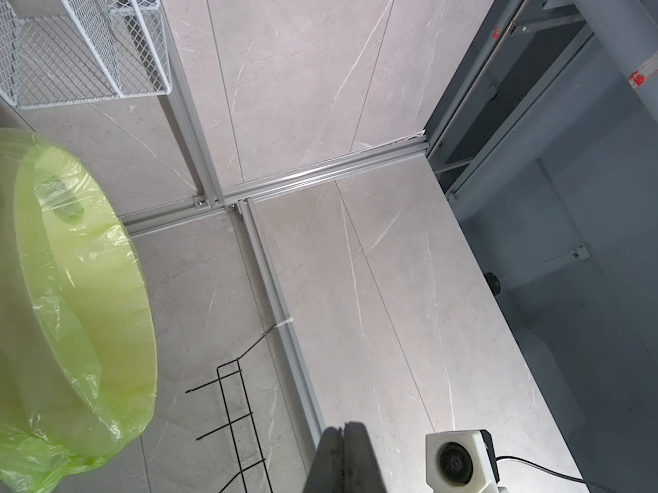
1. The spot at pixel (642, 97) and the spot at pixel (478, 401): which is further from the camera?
the spot at pixel (642, 97)
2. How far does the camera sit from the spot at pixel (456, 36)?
about 63 centimeters
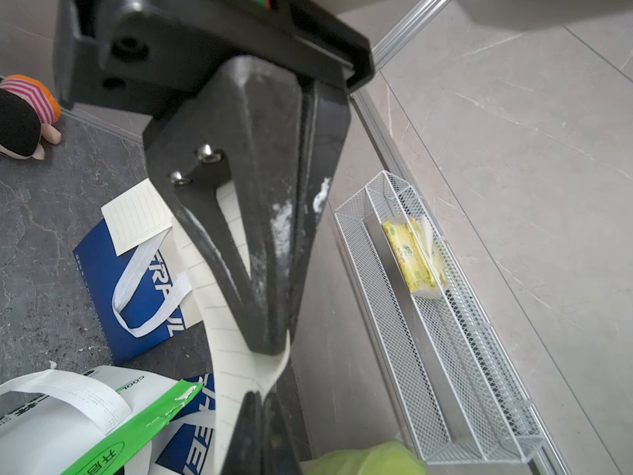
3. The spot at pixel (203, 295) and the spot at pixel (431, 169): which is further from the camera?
the spot at pixel (431, 169)
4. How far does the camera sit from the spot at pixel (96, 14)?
about 5 centimeters
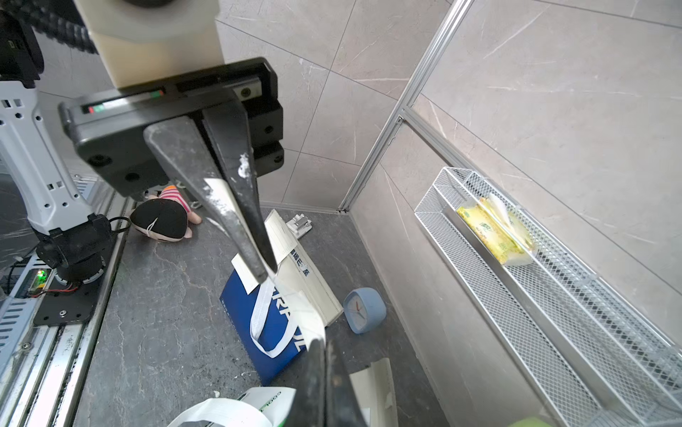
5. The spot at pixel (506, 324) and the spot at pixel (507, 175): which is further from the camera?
the spot at pixel (507, 175)
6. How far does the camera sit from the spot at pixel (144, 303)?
about 48 centimeters
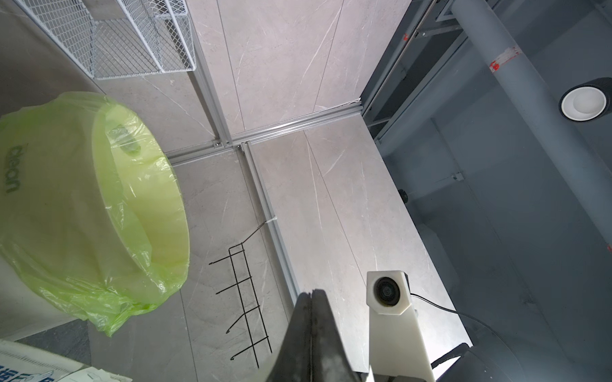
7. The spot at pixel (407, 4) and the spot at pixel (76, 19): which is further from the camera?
the spot at pixel (407, 4)
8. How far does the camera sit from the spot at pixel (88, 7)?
about 32 centimeters
